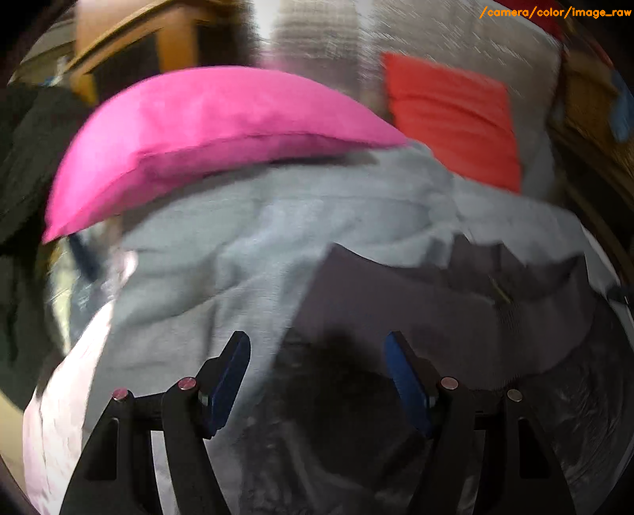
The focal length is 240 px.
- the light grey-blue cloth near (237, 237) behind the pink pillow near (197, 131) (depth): 4.5 inches
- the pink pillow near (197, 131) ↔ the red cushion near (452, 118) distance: 22.1 inches
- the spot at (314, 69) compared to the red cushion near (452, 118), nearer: the red cushion near (452, 118)
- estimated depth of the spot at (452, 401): 2.4 inches
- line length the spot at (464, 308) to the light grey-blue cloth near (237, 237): 10.0 inches
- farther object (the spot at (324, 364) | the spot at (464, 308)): the spot at (464, 308)
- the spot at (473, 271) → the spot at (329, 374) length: 7.4 inches
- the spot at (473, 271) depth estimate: 8.8 inches
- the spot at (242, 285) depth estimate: 9.9 inches
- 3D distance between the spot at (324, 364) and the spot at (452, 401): 4.4 inches
